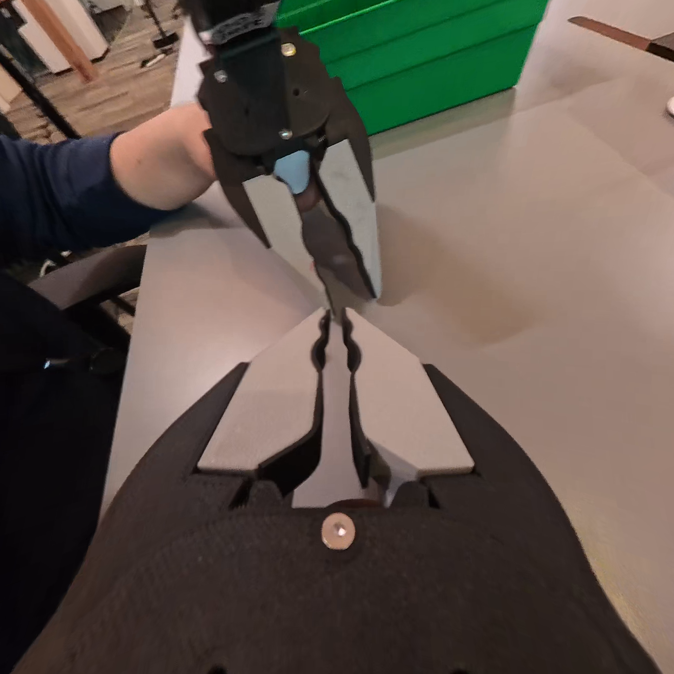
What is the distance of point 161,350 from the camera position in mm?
233

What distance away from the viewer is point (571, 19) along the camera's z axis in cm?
37.6

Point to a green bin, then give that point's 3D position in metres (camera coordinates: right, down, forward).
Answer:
(419, 54), at (0.079, -0.269, 0.269)

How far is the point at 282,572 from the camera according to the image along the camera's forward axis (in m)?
0.045

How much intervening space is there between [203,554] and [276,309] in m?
0.196

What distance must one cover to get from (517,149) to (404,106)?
12.8 cm

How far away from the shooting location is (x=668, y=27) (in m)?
0.321

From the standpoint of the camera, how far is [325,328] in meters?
0.119

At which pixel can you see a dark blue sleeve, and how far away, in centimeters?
(91, 182), 28.8 centimeters

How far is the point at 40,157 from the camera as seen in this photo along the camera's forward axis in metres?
0.288

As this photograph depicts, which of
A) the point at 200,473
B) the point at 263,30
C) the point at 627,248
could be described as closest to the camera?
the point at 200,473

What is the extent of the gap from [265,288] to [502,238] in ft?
0.643

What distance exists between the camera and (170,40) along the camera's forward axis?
372.4cm

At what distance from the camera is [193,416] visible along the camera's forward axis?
0.076m

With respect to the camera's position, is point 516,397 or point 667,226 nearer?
point 516,397

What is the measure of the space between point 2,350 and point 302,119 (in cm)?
30.5

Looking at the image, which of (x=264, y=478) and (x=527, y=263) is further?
(x=527, y=263)

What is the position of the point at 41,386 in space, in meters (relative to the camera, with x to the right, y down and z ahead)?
(-0.260, 0.044, 0.250)

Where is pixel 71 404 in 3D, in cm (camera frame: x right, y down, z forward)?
(-24.5, 6.2, 26.2)
